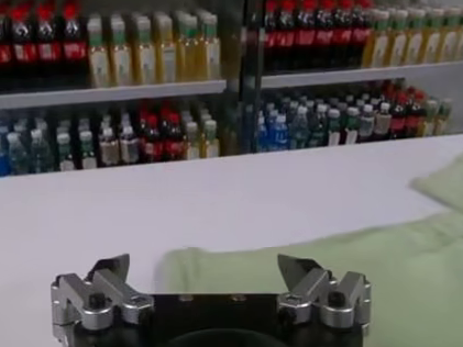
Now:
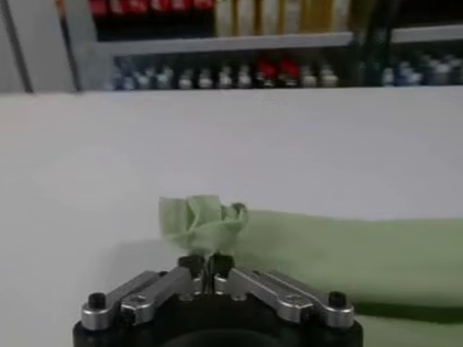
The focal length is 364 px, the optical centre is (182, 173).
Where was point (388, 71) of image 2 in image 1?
[260, 114]
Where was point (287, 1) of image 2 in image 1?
[163, 51]
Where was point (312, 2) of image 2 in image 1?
[186, 53]
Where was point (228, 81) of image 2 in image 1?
[110, 133]
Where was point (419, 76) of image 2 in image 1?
[284, 117]
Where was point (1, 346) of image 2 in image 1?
out of view
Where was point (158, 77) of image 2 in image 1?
[32, 132]
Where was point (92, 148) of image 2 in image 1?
out of view
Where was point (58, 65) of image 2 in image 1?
out of view
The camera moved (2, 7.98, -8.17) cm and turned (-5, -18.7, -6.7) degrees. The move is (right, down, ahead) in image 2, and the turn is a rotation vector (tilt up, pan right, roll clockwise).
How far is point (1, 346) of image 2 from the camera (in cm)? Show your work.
Same point in image 1: out of view, so can't triangulate
Depth ≈ 23.8 cm
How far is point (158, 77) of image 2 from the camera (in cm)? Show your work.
Same point in image 1: (32, 132)
Lens distortion: small
Corrected for the turn = (32, 132) rotated by (5, 18.7, 6.7) degrees = (164, 94)
Disparity in y = 94 − 77 = 17 px
Pixels from centre = 94 − 173 = -79 px
Depth = (focal length × move down − pixels from centre × move ahead) / disparity = (364 × 7.98 − (-79) × (-8.17)) / 17 = (2904.72 − 645.43) / 17 = 2259.29 / 17 = 132.9 cm
